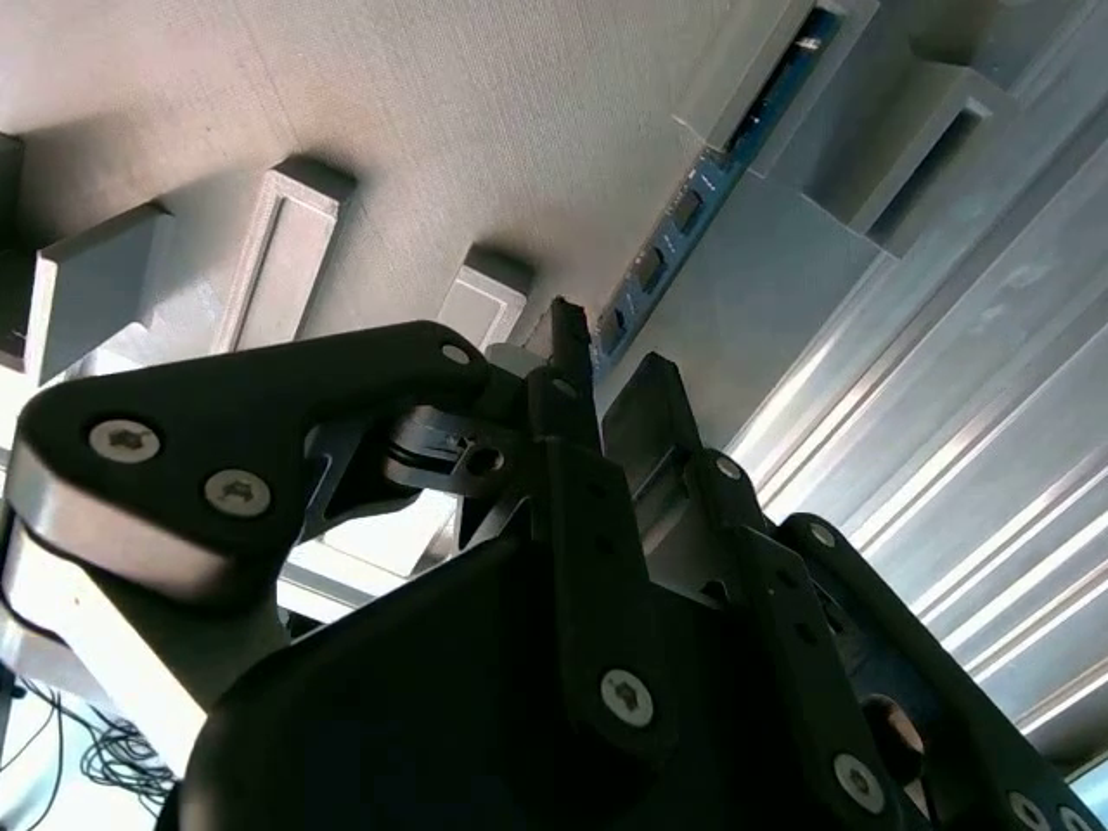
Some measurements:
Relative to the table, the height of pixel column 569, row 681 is 12.5 cm.
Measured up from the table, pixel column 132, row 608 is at 12.0 cm.
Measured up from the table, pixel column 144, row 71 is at 0.0 cm.
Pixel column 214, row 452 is 10.5 cm above the table.
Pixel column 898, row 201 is 2.3 cm above the table.
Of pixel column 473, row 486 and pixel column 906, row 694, pixel column 906, row 694 is higher.
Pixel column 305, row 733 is 13.3 cm above the table.
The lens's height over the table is 16.5 cm.
